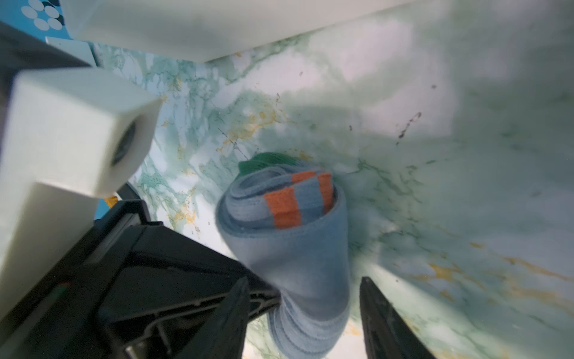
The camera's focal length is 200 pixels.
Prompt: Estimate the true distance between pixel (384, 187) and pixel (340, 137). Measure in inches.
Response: 1.3

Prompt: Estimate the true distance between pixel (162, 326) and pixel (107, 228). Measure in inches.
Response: 2.3

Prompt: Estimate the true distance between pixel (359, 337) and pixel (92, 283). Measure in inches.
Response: 5.5

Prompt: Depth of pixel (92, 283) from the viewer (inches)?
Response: 3.3

